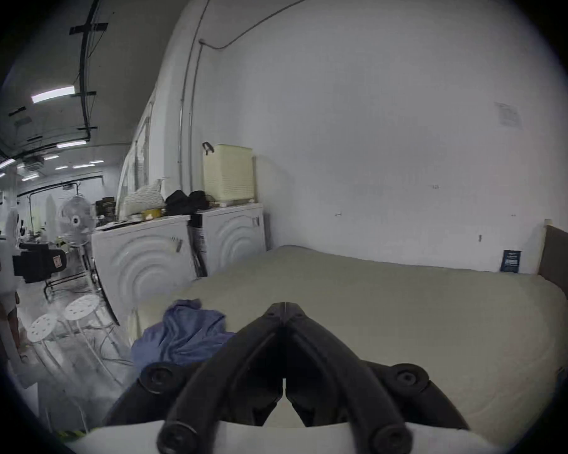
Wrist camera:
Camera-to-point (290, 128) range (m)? 1.282
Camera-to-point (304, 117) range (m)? 1.191
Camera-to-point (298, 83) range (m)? 1.138
